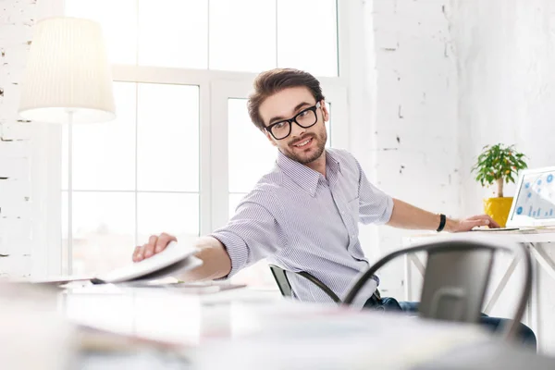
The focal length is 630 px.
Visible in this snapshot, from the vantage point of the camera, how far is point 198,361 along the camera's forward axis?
0.92 ft

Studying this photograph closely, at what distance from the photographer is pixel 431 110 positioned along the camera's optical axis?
315 centimetres

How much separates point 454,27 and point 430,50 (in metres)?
0.19

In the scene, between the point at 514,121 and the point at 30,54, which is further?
the point at 514,121

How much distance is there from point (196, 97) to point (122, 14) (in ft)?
1.74

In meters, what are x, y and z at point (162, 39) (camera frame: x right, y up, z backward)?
(-0.55, 0.70, -3.03)

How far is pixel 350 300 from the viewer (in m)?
1.19

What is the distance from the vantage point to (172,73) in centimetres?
298

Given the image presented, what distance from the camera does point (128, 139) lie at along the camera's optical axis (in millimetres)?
2947

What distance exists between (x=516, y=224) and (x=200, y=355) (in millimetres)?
2291

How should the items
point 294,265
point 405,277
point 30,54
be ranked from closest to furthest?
1. point 294,265
2. point 30,54
3. point 405,277

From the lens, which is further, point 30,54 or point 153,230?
point 153,230

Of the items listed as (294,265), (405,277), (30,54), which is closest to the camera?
(294,265)

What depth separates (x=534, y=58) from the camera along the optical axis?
2656 mm

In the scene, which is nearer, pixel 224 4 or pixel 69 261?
pixel 69 261

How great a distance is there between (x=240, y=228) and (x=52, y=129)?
5.09 ft

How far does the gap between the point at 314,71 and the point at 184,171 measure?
849 mm

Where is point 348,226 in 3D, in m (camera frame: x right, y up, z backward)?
(0.21, -0.12, -1.86)

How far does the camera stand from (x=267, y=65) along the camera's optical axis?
3.16 m

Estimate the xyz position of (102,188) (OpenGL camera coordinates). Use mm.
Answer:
(-806, -15, -2891)

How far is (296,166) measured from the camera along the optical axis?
183cm

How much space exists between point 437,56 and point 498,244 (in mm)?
2395

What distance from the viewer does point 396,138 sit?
121 inches
